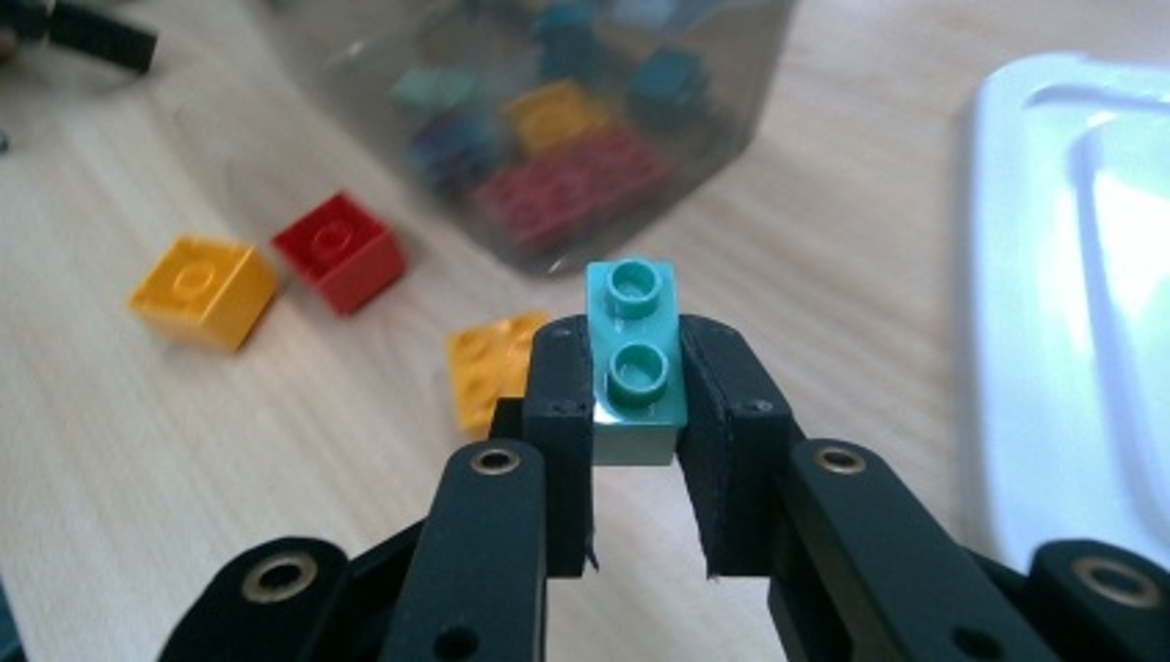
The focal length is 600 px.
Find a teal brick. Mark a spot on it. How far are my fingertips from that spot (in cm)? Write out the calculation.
Where the fingertips would meet: at (630, 365), depth ≈ 11.2 cm
Teal brick: at (630, 302), depth ≈ 10.2 cm
Ahead = object depth - fingertip depth = 10.2 - 11.2 = -1.0 cm
Right of the fingertips ≈ -0.1 cm
Down from the fingertips ≈ -1.1 cm
Straight-line distance = √(ahead² + right² + down²) = √((-1.0)² + (-0.1)² + (-1.1)²) = 1.5 cm
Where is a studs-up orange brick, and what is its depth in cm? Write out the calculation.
Position in the image: (205, 293)
Edge pixels: (174, 336), (242, 245)
Apparent span = √((242 - 174)² + (336 - 245)²) = 114 px
Actual span ≈ 3.7 cm
Distance = focal length · actual span / apparent span = 600 · 3.7 / 114 = 19.5 cm
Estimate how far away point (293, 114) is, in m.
0.280
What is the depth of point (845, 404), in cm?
17.5
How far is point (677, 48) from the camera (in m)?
0.161
